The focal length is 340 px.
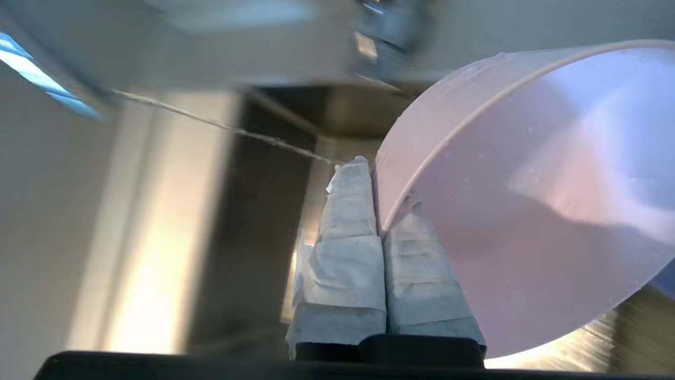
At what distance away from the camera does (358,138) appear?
58.6 cm

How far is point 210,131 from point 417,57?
0.310m

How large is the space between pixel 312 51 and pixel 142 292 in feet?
1.379

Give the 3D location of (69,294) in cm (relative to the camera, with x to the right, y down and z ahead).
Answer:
(-41.0, 15.6, 51.6)

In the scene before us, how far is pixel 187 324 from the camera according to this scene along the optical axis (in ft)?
1.601

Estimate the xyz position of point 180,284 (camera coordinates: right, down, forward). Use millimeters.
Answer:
(-218, 128, 470)

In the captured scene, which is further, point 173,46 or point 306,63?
point 173,46

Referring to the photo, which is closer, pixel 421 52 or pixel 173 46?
pixel 421 52

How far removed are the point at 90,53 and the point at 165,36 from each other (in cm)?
11.6

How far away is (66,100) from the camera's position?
510mm

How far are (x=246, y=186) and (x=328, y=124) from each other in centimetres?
16.9

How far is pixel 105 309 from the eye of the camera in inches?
21.02

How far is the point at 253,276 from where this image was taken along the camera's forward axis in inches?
23.38

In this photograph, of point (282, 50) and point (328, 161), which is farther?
point (328, 161)

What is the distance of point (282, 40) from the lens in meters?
0.459

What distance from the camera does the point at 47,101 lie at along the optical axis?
49.5 cm

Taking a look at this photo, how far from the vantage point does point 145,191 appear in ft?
1.772
